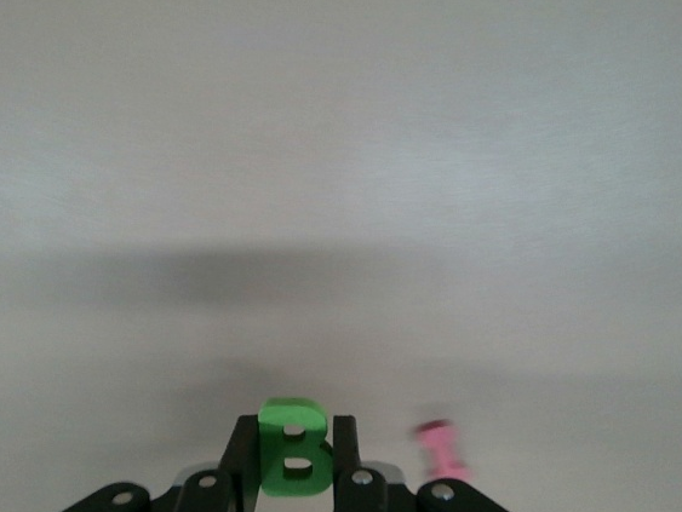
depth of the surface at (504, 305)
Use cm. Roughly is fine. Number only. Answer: 23
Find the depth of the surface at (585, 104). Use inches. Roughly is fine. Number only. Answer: 9
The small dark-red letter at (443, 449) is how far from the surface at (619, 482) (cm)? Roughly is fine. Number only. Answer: 9
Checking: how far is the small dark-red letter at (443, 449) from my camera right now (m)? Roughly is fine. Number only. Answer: 0.23
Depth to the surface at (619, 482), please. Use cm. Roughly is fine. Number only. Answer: 24
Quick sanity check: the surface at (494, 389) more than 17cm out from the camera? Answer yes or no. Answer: Yes.
